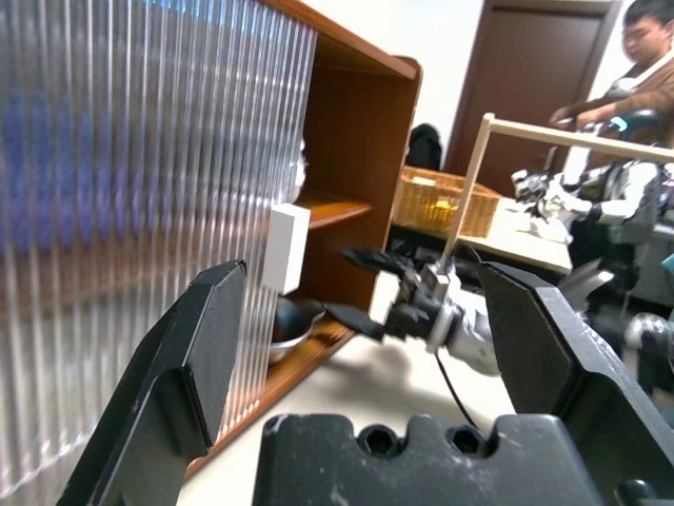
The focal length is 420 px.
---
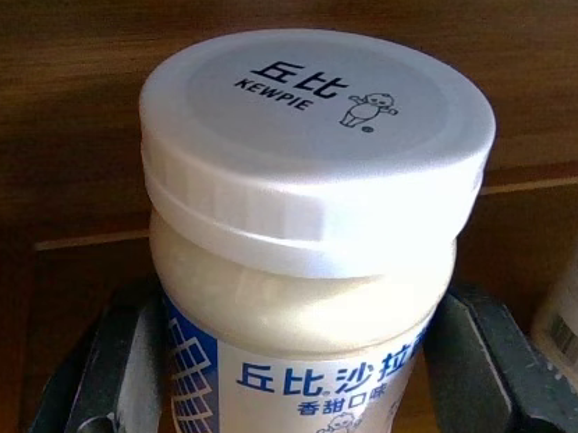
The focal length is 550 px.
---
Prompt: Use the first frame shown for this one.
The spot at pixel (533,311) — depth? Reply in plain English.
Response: Measured from the camera, the spot at pixel (533,311) is 3.4 inches away.

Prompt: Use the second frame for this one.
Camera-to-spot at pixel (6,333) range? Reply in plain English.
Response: The spot at pixel (6,333) sits 6.6 inches from the camera.

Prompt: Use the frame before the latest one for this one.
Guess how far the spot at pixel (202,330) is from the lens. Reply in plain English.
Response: The camera sees the spot at pixel (202,330) at a depth of 3.0 inches.

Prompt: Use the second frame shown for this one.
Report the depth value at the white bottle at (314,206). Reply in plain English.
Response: Measured from the camera, the white bottle at (314,206) is 2.5 inches away.

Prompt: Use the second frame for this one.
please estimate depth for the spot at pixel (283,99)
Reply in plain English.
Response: The distance from the camera to the spot at pixel (283,99) is 3.2 inches.

